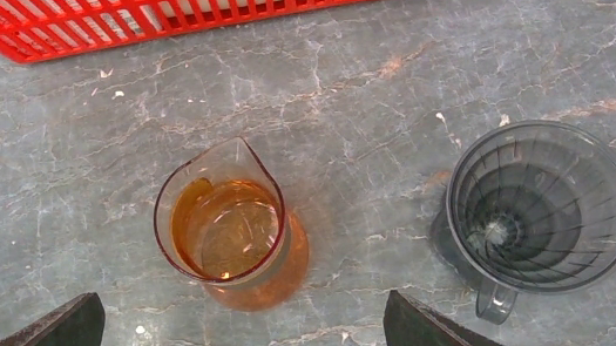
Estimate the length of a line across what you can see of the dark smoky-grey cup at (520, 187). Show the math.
True span ≈ 10.3 cm
Opposite edges: (492, 131), (572, 289)
Span in pixels = √((572 - 492)² + (289 - 131)²) = 177 px
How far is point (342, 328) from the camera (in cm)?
37.6
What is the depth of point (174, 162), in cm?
41.9
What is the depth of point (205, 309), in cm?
39.3
